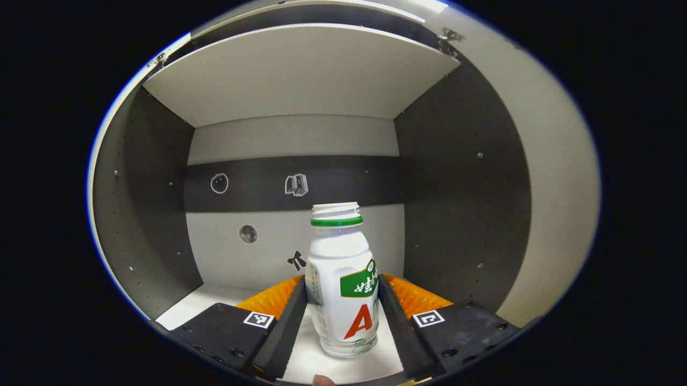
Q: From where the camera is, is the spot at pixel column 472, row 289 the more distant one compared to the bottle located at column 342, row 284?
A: Yes.
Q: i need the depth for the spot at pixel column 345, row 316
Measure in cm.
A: 10.0 cm.
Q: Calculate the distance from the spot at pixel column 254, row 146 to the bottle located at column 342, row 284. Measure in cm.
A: 31.5 cm.
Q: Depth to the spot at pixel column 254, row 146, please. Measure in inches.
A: 11.6 in.
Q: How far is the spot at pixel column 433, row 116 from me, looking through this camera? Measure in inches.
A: 9.8 in.
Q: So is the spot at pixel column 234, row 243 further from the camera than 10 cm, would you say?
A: Yes.
